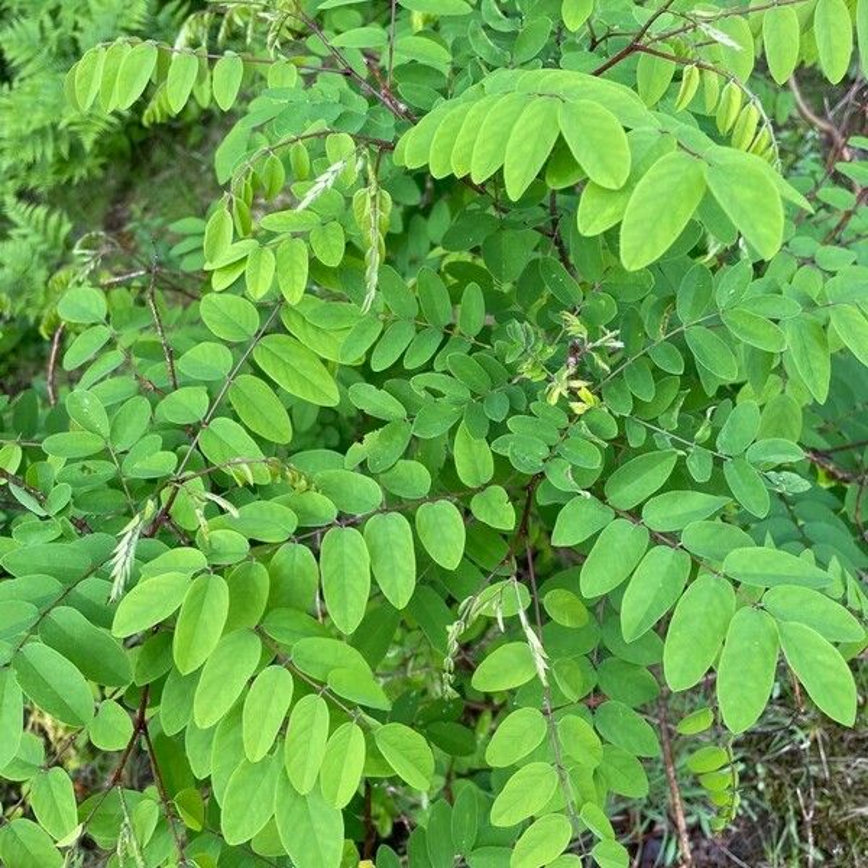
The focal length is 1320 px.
the brown branch at (674, 787) ↔ the twig at (162, 792) distance: 25.3 cm
the twig at (162, 792) z distance from camera: 55.7 cm
the brown branch at (674, 787) rearward offset from the spot at pixel (651, 556): 15.2 cm
camera-to-spot at pixel (860, 486) distance: 67.8 cm
the spot at pixel (524, 249) camera distance: 62.4 cm
distance from the spot at pixel (651, 556) to the spot at pixel (860, 486): 22.5 cm
distance camera to the spot at pixel (712, 178): 44.1 cm
